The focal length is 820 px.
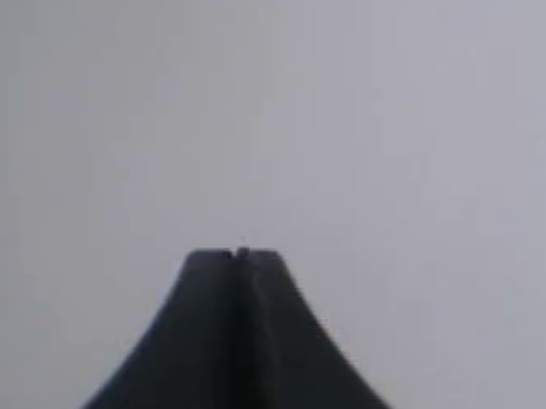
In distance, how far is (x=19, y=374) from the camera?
66.3 cm

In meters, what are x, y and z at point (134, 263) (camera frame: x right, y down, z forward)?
(-0.109, 0.046, 0.648)

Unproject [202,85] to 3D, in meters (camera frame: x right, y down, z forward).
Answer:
(-0.054, -0.090, 0.616)

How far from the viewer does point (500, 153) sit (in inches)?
25.09

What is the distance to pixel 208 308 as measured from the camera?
0.325 feet

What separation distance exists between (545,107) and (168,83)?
0.941 feet

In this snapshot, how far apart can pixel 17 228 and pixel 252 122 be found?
0.20 metres

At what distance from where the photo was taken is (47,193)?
24.85 inches

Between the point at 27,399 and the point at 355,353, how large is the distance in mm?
260

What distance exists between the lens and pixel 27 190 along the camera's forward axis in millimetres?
630

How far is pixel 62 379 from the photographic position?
2.188 feet

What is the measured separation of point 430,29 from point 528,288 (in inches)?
8.54

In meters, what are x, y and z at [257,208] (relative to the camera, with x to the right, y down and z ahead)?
(-0.012, 0.003, 0.640)

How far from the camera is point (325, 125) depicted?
0.63 meters

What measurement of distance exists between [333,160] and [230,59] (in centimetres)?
11.1

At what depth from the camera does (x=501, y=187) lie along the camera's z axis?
644 mm

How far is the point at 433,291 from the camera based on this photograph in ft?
2.17

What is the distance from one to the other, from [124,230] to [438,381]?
0.28 m
